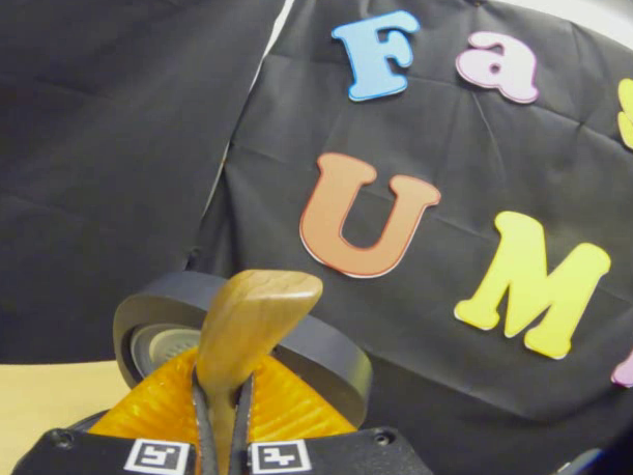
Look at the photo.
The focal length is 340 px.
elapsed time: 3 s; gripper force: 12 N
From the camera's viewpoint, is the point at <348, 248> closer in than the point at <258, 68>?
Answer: Yes
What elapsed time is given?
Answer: The elapsed time given is 3 s.
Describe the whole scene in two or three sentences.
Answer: A gripper with orange fingers and small black-and-white markers holds a wooden handle, with a dark round object just behind it. Behind that hangs black cloth decorated with large colorful letters, including a blue F, an orange U and a yellow M. Part of a light tan surface shows at the lower left.
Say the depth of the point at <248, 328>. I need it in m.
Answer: 0.100 meters
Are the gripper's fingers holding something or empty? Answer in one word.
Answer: Holding
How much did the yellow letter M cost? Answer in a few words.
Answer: Can't tell from the photo.
